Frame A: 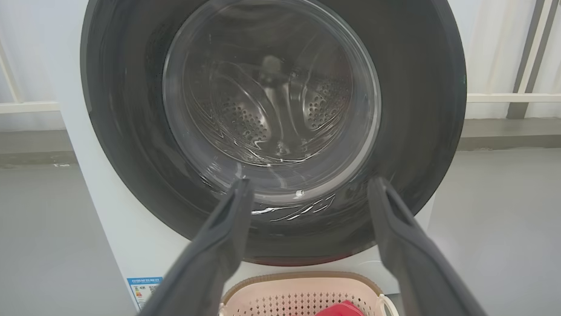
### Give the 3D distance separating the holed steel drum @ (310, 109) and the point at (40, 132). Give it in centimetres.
Approx. 144.8 cm.

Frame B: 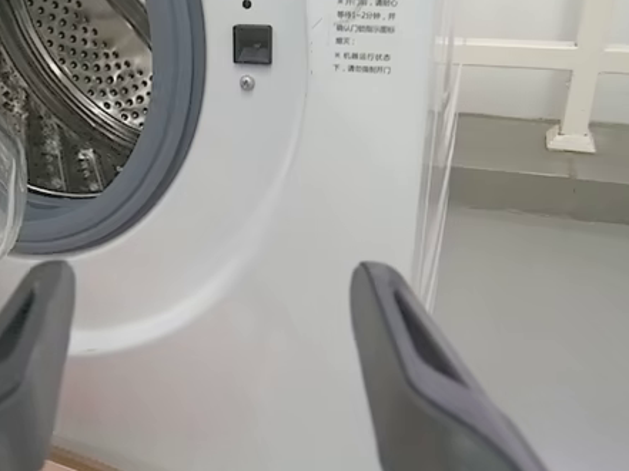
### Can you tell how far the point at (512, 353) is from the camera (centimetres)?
Approx. 86.7 cm.

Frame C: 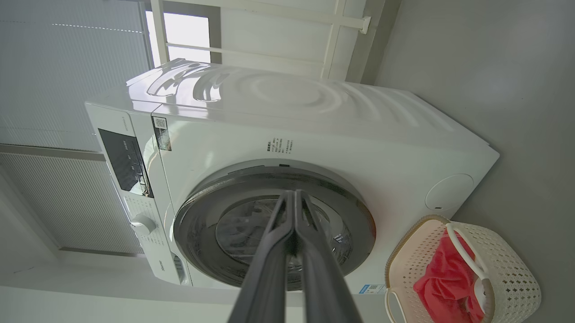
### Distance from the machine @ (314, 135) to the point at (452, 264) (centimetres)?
Approx. 34.3 cm.

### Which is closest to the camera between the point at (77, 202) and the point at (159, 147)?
The point at (159, 147).

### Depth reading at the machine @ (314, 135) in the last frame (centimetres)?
Approx. 39.0 cm.

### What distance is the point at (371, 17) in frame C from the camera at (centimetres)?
Approx. 93.0 cm.

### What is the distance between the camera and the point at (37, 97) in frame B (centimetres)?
Approx. 74.4 cm.

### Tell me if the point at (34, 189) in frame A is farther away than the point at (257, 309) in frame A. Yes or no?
Yes.

